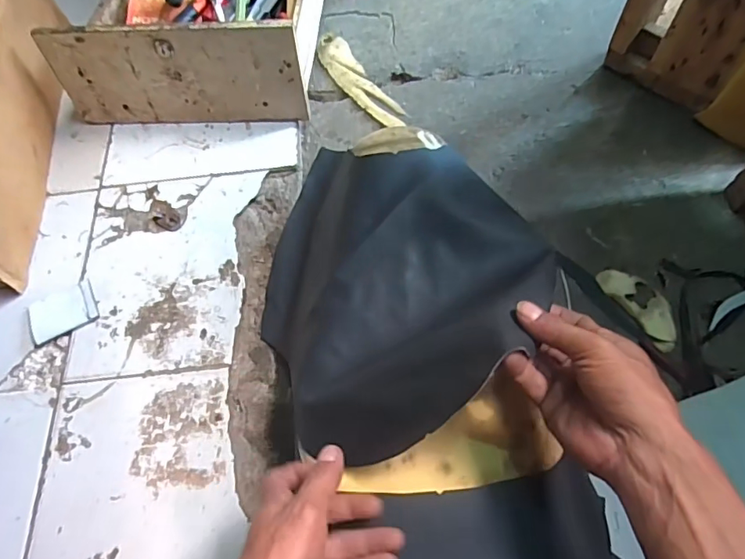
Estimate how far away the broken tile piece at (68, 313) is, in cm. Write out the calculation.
Edges: (30, 327), (95, 297)
Real span ≈ 9.2 cm
Span in the image = √((95 - 30)² + (327 - 297)²) = 72 px
Focal length ≈ 510 px
Distance from the camera = focal length · real span / span in the image = 510 · 9.2 / 72 = 65.2 cm
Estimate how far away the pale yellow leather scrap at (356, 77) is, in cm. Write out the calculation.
Edges: (321, 37), (396, 126)
Real span ≈ 19.2 cm
Span in the image = √((396 - 321)² + (126 - 37)²) = 116 px
Distance from the camera = focal length · real span / span in the image = 510 · 19.2 / 116 = 84.4 cm
